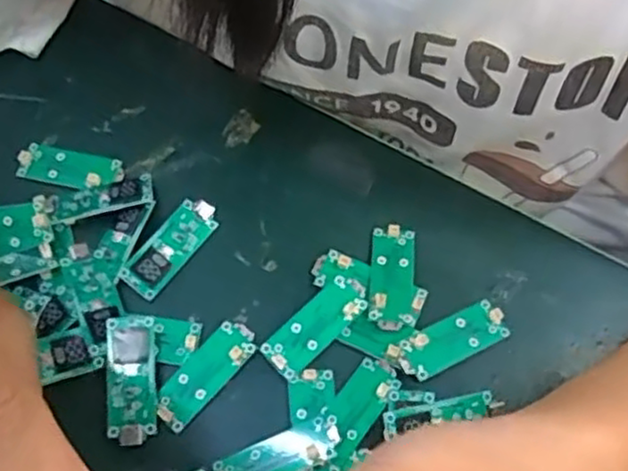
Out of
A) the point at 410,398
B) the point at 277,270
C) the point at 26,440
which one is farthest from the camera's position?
the point at 277,270

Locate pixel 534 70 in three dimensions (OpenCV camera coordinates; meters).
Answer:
(0.091, -0.068, 0.290)

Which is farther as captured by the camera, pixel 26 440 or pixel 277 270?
pixel 277 270

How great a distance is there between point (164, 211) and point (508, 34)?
171 millimetres

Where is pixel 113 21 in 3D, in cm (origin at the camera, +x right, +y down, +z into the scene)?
(-10.9, -11.6, 38.4)

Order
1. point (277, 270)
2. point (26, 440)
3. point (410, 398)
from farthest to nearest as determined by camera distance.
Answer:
point (277, 270)
point (410, 398)
point (26, 440)

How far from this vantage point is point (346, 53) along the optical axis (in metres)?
0.31

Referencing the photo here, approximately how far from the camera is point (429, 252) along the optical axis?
1.071 feet

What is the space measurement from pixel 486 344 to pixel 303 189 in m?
0.11

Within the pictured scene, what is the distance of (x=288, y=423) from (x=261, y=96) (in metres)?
0.17

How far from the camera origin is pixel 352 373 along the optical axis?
300 millimetres

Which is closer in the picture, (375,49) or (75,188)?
(375,49)

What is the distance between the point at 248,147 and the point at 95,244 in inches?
3.44

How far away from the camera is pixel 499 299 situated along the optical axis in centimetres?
31.8

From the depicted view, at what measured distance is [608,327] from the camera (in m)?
0.32

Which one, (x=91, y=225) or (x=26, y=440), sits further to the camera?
(x=91, y=225)

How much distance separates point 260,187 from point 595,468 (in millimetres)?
205

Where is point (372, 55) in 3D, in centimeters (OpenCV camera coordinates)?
(2.5, -7.7, 30.4)

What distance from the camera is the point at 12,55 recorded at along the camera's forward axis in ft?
1.22

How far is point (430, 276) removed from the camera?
12.64 inches

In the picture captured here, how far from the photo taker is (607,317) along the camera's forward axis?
12.52 inches

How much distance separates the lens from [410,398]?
0.961ft

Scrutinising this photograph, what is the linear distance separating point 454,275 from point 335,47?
0.12 meters
